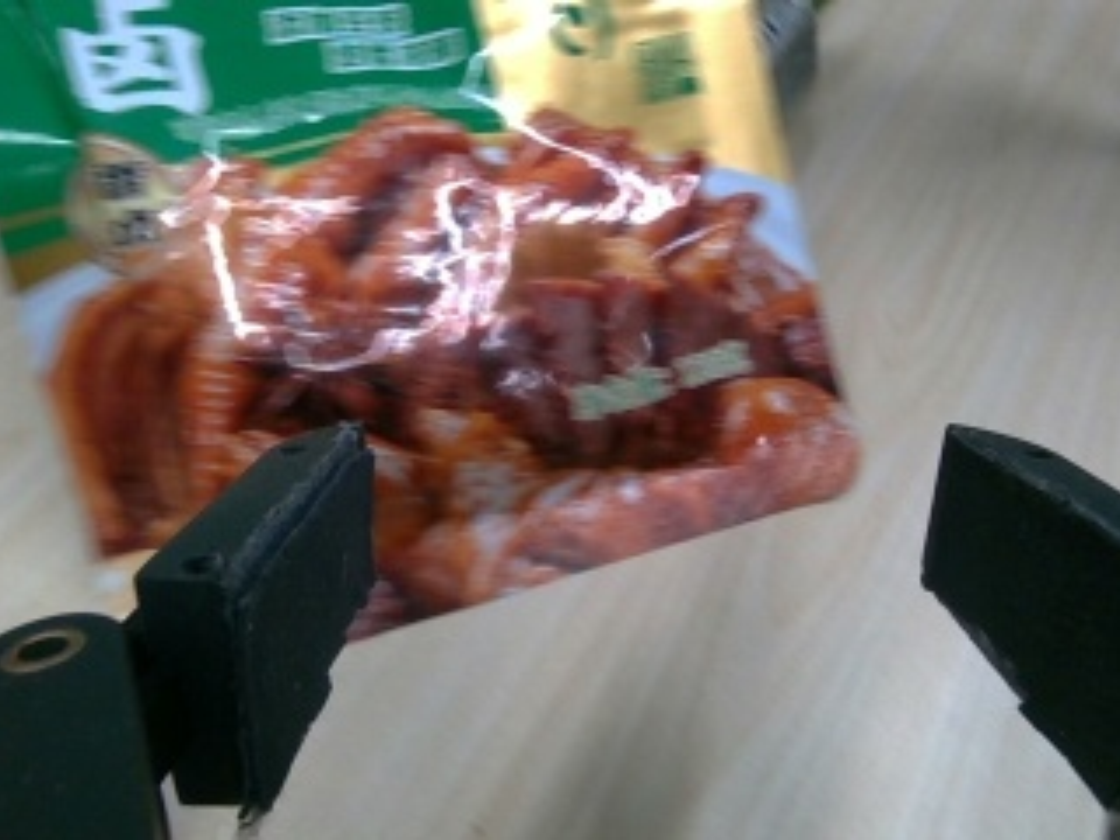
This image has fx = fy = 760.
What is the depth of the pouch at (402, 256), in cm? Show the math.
Physical size ~ 15.8 cm
Endpoints: (31, 342), (785, 169)
Apparent size = sqrt((785 - 31)**2 + (342 - 169)**2) = 774 px
Depth = focal length * physical size / apparent size = 760 * 15.8 / 774 = 15.5 cm
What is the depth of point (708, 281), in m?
0.17
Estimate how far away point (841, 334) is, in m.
0.21
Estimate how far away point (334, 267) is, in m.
0.15
